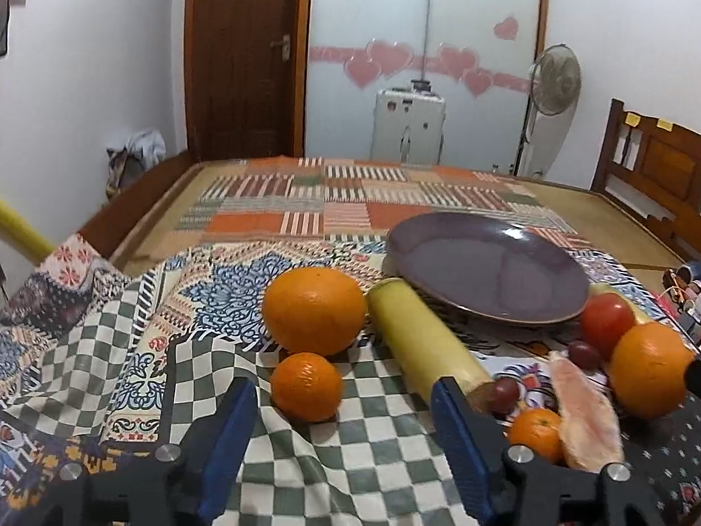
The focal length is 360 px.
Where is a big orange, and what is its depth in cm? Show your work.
Pixel: (314, 310)
Edges: (262, 304), (364, 316)
Size in the image = √((364 − 262)² + (316 − 304)²) = 103 px
Actual size ≈ 6.0 cm
Depth = focal length × actual size / size in the image = 360 × 6.0 / 103 = 21.0 cm
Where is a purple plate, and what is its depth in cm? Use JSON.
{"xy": [487, 267], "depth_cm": 31.0}
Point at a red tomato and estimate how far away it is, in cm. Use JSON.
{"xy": [608, 316], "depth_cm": 20.3}
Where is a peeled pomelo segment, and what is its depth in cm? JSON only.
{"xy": [589, 432], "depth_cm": 13.2}
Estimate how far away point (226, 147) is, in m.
2.505
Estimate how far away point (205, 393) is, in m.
0.186
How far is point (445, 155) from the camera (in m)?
2.094
